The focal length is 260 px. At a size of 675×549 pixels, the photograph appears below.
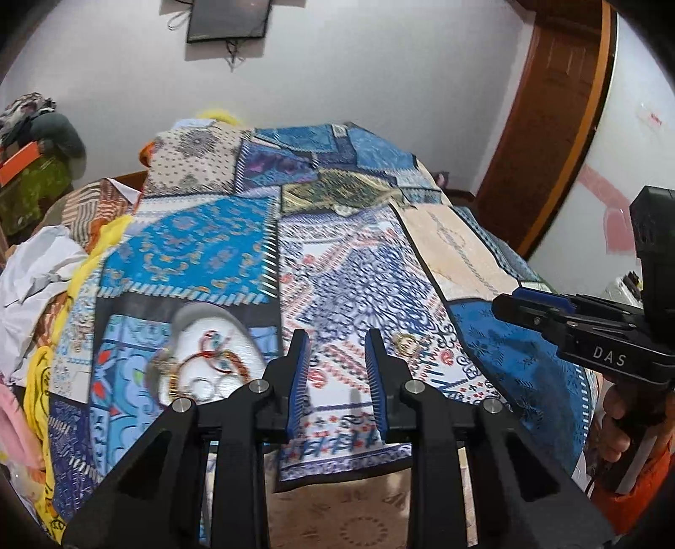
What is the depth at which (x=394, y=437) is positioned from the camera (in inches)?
2.58

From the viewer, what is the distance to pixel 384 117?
4.680 ft

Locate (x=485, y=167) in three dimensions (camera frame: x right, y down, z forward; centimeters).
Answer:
(130.5, -92.5, 189.3)

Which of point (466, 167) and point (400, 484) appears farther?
point (466, 167)

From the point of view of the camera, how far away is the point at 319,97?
1.226 meters

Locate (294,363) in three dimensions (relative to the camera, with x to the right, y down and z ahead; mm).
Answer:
(-17, 35, 93)

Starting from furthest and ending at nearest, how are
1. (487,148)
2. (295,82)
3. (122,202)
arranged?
(487,148) > (295,82) > (122,202)

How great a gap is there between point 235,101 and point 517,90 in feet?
6.807

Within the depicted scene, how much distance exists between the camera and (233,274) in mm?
272

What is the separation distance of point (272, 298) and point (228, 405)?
20.0 cm

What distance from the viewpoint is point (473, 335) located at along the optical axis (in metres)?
0.215

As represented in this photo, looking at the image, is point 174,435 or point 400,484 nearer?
point 174,435

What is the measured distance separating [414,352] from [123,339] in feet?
0.879

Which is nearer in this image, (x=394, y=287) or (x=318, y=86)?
(x=394, y=287)

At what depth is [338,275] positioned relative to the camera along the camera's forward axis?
0.914ft

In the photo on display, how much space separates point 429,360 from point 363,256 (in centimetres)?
13.2

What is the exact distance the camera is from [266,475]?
0.421 feet

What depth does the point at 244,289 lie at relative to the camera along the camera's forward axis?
0.864 feet

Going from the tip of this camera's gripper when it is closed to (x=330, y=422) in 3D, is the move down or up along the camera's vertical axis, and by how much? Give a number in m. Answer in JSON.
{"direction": "down", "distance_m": 0.059}

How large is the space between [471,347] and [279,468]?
0.600 ft

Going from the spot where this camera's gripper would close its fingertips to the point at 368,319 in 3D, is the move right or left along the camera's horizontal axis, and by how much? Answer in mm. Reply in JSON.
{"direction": "right", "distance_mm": 26}

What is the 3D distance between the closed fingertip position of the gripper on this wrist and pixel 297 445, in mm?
77

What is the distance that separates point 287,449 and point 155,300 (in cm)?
19.2

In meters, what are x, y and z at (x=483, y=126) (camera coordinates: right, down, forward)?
(1.182, -1.192, 1.624)

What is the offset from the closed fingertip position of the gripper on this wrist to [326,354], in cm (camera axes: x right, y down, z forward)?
(-0.9, 2.7, 5.9)

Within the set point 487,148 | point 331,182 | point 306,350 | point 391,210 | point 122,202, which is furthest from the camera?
point 487,148

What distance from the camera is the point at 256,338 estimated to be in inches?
8.89
